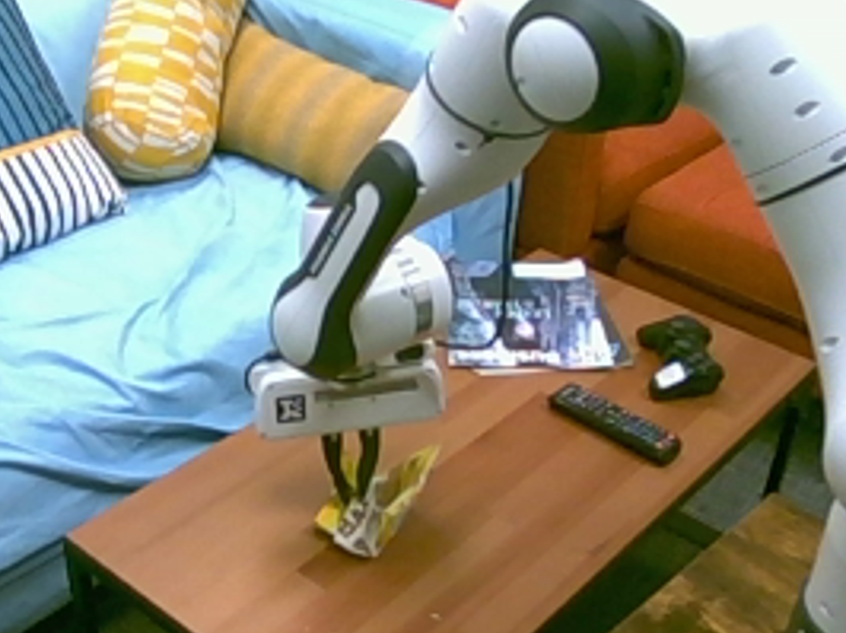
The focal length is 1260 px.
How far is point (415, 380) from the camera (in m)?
1.308
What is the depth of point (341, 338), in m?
1.095
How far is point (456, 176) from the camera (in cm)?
99.2
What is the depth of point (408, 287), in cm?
114.2
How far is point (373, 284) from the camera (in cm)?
106.2
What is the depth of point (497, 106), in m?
0.949
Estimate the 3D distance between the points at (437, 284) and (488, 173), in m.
0.180
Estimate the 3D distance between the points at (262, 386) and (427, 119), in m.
0.388
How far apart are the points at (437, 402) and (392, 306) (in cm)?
21.6
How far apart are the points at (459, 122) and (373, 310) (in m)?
0.208
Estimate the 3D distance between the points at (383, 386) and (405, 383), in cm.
2.4
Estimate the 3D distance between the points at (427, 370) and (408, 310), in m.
0.164
